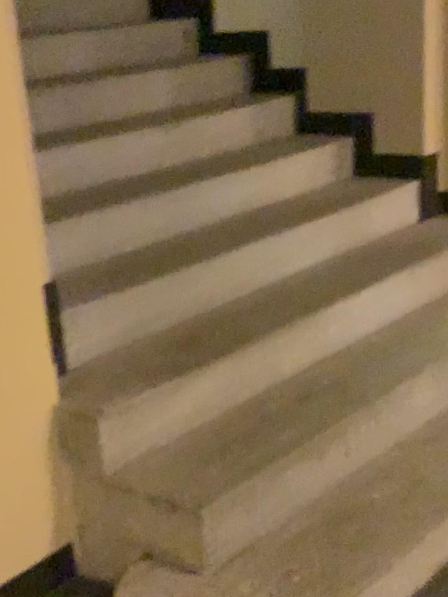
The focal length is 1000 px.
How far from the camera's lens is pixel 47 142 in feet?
12.0

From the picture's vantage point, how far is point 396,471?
263 centimetres

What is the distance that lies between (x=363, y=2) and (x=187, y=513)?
231 centimetres

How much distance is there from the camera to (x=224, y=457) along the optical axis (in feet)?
7.99

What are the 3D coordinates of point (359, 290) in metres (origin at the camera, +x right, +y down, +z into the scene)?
(0.44, -0.02, 3.27)

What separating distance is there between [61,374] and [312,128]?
191 centimetres

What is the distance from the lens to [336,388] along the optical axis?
280 cm

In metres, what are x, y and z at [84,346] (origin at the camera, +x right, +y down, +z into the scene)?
(-0.37, 0.13, 2.64)

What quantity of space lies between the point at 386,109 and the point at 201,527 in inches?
87.0

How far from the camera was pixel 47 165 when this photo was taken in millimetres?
3389

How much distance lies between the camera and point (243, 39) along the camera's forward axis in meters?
4.34

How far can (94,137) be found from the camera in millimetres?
3690

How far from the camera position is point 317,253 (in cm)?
339

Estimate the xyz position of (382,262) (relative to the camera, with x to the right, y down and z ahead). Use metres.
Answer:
(0.56, -0.13, 3.55)

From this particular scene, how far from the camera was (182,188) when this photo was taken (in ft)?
11.6
